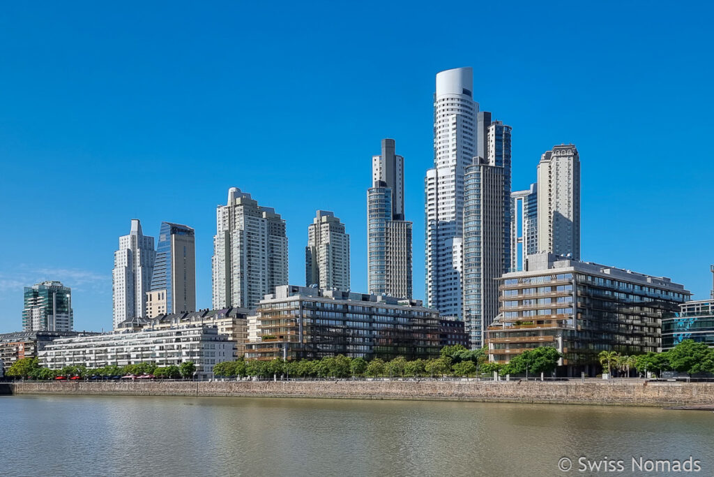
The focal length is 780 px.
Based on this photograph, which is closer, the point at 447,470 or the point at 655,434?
the point at 447,470

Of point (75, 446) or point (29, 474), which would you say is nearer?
point (29, 474)

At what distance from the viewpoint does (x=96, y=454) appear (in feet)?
241

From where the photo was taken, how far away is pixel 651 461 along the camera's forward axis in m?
59.8

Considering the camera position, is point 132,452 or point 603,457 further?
point 132,452

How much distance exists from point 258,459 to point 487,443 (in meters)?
20.7

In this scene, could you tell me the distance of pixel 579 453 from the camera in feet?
210

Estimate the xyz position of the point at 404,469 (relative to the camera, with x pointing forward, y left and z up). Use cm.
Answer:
(6103, -368, -1807)

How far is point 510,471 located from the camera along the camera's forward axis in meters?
58.2

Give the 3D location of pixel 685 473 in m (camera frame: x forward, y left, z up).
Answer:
(55.88, -23.56, -16.79)

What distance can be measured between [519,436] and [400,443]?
1147cm

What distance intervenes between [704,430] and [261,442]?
42999 mm

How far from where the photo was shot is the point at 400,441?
76062 millimetres

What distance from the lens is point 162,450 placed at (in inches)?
2901

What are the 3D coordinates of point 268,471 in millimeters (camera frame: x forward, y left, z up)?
(60625, 6914, -18111)

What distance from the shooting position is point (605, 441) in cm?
7019

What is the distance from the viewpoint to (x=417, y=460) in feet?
213

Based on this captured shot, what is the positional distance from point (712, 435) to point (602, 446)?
1240 cm

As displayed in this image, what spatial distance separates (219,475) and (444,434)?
27.5 m

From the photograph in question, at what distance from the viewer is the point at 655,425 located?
79375mm

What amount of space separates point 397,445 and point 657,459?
75.9ft
